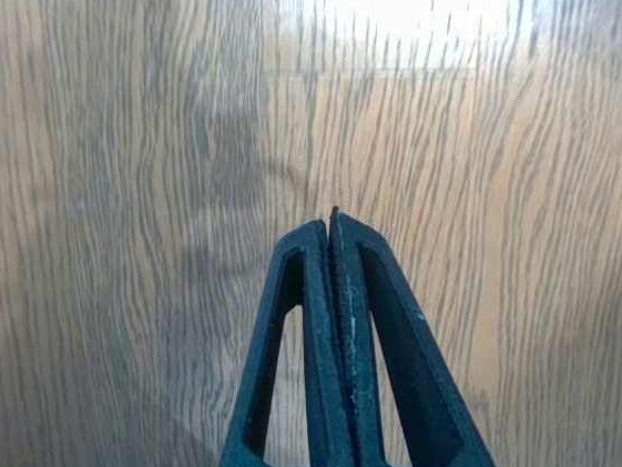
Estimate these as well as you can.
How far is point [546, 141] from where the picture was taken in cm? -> 44.6 cm
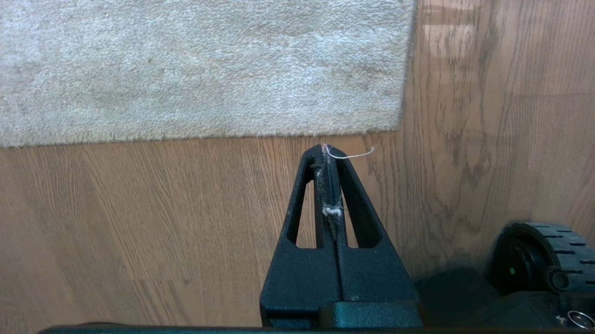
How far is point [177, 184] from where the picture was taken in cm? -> 49.1 cm
